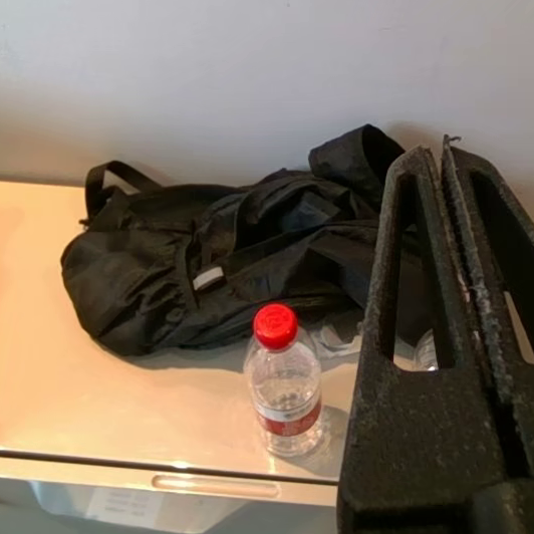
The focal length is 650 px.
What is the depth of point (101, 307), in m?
0.674
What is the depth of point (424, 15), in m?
0.639
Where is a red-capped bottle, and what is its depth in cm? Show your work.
Pixel: (281, 365)
Edge pixels: (250, 388), (320, 370)
Apparent span = sqrt((320 - 250)**2 + (388 - 370)**2) = 72 px
Real span ~ 6.0 cm
Depth = focal length * real span / apparent span = 650 * 6.0 / 72 = 54.2 cm
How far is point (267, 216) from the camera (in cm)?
73.1
